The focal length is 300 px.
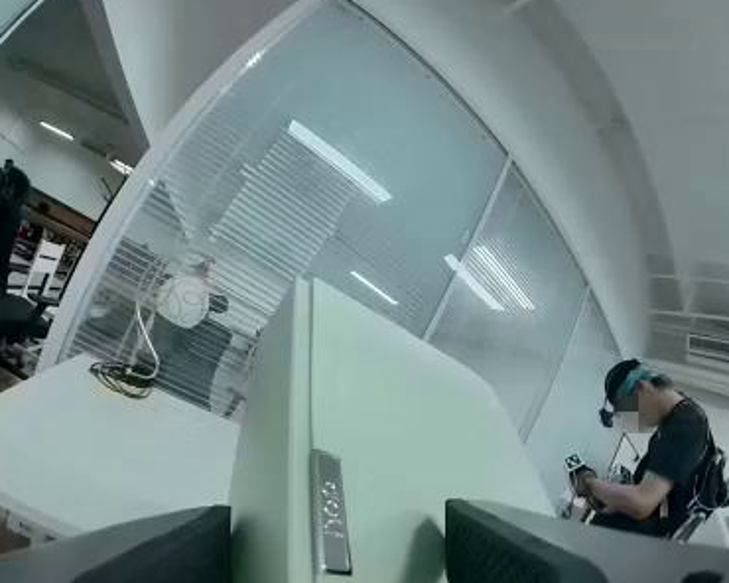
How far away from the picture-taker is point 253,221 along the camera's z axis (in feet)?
2.807

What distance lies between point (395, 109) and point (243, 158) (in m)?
0.599

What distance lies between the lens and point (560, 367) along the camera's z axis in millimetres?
1648

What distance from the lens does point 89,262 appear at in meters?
0.618

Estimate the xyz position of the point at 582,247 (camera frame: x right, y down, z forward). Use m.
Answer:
(1.367, -0.337, 1.719)

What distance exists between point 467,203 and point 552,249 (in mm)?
707

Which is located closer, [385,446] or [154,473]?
[385,446]

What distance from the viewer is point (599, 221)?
1766 mm

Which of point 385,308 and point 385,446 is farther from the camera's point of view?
point 385,308

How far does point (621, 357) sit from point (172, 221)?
3.241 m

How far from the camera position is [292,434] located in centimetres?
7.2

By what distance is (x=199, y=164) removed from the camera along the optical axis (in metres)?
0.786

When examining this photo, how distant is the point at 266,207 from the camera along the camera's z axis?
0.875 metres

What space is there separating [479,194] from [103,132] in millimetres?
3451

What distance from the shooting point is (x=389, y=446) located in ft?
0.297

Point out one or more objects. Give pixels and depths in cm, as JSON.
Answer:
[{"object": "small label", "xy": [328, 509], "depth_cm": 5.8}]

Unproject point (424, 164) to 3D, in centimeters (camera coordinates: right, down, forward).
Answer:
(22.9, -49.1, 114.4)

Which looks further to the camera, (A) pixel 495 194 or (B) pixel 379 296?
(A) pixel 495 194
